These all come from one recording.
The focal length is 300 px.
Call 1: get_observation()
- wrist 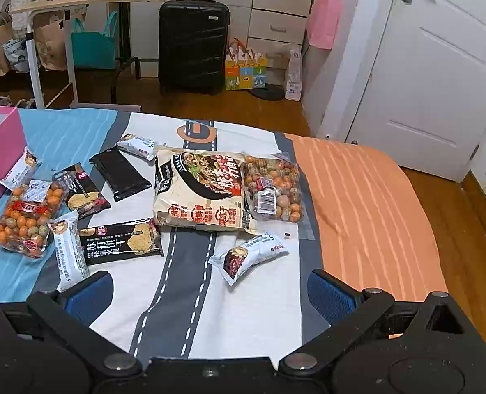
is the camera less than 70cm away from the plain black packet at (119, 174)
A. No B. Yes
B.
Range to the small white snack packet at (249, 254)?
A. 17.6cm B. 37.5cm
B.
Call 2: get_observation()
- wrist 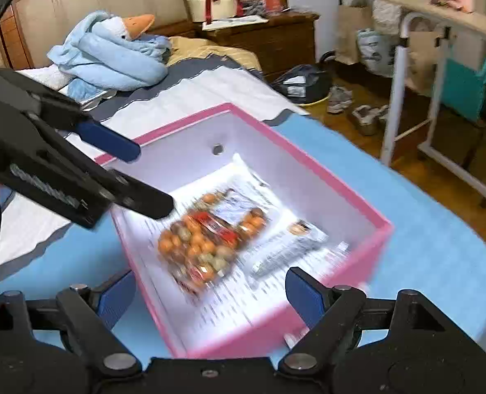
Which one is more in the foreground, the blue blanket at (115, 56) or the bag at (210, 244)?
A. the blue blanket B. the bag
B.
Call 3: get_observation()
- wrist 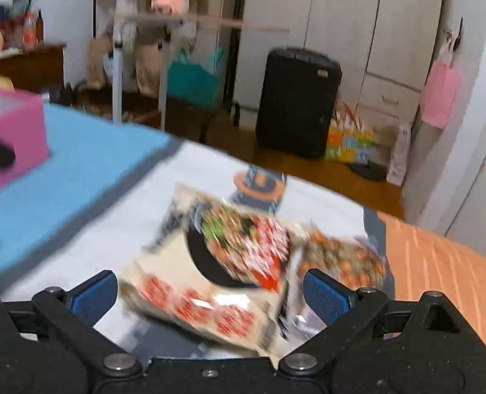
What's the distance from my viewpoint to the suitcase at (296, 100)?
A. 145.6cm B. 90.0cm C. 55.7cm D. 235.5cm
A.
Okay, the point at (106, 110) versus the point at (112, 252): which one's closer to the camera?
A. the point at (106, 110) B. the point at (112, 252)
B.
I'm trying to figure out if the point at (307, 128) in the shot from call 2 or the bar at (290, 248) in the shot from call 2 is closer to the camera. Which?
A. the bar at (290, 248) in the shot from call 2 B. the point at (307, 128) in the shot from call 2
A.
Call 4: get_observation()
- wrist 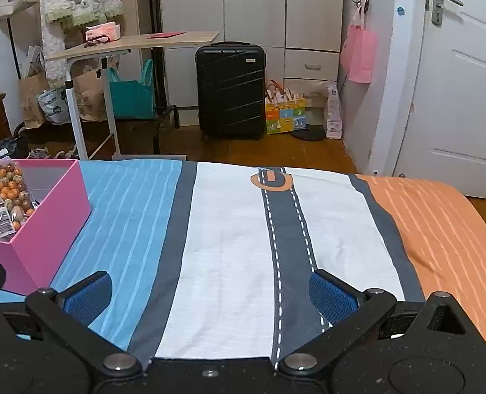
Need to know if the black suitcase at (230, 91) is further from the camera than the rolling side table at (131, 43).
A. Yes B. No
A.
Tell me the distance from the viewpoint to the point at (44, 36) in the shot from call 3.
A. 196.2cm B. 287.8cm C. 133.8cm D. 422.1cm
C.
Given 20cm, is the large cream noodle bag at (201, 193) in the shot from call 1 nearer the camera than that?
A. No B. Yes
A.
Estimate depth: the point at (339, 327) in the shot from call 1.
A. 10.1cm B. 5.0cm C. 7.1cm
C.
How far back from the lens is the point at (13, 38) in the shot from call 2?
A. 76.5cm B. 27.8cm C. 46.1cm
A.
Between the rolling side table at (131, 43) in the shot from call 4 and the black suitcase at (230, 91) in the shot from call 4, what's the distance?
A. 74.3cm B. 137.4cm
A.
